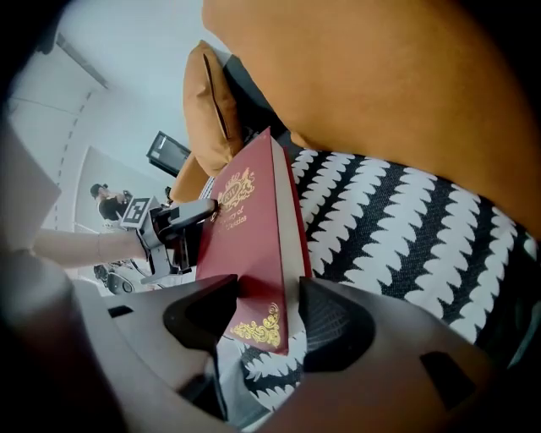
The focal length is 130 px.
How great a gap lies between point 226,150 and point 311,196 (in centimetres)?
27.3

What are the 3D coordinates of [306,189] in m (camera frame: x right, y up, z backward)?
(0.061, 0.047, -0.218)

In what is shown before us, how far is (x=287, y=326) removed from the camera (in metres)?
0.076

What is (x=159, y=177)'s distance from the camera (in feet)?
5.854

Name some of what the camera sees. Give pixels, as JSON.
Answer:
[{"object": "book", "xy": [249, 220]}]

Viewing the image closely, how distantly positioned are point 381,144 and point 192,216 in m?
0.285

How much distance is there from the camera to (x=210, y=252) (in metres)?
0.144

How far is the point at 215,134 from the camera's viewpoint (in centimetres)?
31.7

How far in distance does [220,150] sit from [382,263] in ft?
1.373

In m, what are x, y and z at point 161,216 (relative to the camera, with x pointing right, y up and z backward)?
(-0.185, -0.001, -0.179)

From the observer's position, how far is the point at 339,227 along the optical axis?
0.510ft

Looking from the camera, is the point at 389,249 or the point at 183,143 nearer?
the point at 389,249

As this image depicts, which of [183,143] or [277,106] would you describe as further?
[183,143]

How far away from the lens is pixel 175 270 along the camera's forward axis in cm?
17.8

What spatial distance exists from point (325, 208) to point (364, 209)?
5.5 cm

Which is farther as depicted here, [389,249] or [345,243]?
[345,243]

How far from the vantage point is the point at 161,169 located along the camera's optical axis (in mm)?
1431

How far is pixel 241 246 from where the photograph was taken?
0.393ft
